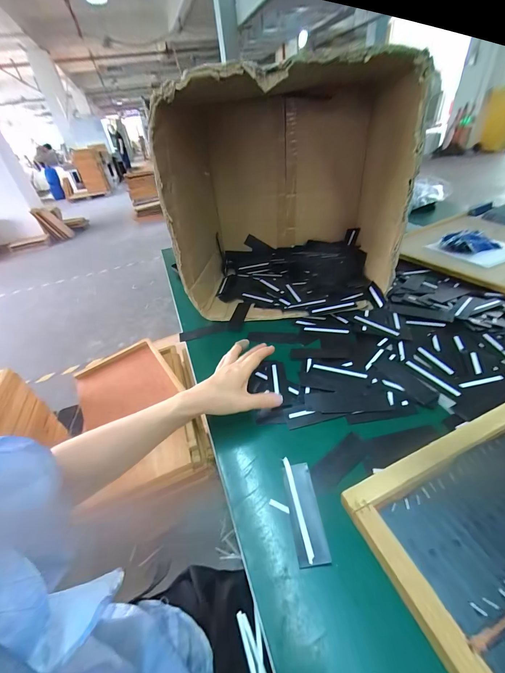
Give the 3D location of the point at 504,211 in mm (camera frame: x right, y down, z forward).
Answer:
(796, -395, 863)

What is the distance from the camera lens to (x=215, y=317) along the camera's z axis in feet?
1.895

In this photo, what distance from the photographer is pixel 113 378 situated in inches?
42.03

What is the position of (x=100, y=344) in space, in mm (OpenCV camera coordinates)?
(-1114, 57, 2006)

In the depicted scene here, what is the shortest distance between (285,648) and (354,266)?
0.646m

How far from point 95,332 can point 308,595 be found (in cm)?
224.7

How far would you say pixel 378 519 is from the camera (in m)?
0.255

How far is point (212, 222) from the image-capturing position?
27.68 inches

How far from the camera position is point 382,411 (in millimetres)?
366

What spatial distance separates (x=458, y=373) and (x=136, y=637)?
497mm

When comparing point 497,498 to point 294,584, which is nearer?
point 294,584

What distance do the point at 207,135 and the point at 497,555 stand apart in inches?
29.13

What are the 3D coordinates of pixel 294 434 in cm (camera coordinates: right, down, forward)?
(5.4, 12.7, 35.5)

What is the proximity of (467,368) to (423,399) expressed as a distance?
0.102m

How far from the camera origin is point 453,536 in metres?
0.250

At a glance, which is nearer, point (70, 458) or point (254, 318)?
point (70, 458)

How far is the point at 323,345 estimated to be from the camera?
0.483 m

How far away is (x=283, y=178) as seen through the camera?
27.37 inches

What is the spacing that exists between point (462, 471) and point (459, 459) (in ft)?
0.041

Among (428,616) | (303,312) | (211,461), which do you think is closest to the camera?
(428,616)

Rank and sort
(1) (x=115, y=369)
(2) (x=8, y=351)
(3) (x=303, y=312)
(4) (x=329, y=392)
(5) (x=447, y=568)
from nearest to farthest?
1. (5) (x=447, y=568)
2. (4) (x=329, y=392)
3. (3) (x=303, y=312)
4. (1) (x=115, y=369)
5. (2) (x=8, y=351)

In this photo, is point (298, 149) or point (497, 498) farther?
point (298, 149)

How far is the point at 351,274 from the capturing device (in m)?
0.648
